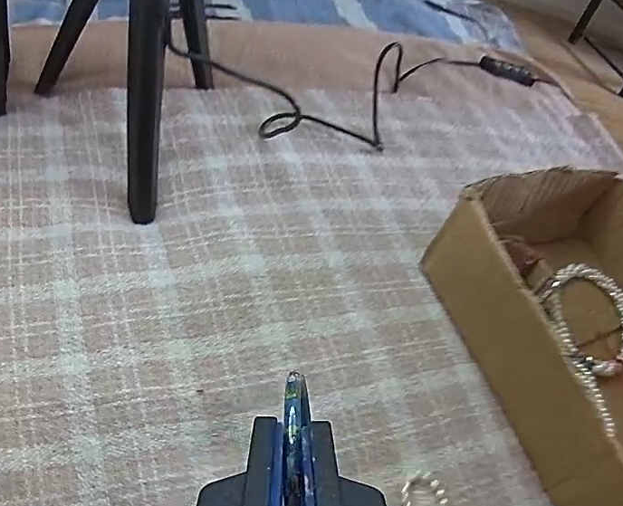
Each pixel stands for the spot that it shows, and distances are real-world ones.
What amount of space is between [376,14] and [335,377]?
18.27 inches

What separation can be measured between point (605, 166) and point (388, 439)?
0.386m

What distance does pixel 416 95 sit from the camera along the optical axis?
0.454 metres

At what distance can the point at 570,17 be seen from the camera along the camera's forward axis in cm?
195.4

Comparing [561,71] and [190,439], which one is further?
[561,71]

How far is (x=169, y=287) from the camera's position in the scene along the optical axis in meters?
0.264

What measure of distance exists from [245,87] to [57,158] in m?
0.151

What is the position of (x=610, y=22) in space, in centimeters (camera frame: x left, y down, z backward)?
(-123.7, -97.0, -193.2)

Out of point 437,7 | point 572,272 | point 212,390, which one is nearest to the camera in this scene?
point 212,390

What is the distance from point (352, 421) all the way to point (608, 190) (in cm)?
25.7

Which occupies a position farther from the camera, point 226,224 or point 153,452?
point 226,224

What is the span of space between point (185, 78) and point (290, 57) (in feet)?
0.312

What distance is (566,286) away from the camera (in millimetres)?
343

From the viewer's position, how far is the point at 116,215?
28.4 centimetres

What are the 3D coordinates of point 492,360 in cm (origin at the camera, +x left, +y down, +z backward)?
(-9.3, 5.4, -27.3)

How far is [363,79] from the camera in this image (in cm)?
44.4

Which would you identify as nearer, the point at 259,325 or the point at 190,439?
the point at 190,439

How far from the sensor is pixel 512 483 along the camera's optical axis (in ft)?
0.807

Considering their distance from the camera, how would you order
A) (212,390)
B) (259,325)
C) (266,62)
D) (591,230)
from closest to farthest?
(212,390)
(259,325)
(591,230)
(266,62)

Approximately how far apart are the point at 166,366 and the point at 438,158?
10.07 inches

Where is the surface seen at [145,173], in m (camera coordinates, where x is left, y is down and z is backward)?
(0.088, -0.043, -0.286)

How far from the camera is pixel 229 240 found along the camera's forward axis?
0.293 m

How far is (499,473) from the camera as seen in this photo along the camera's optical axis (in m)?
0.248
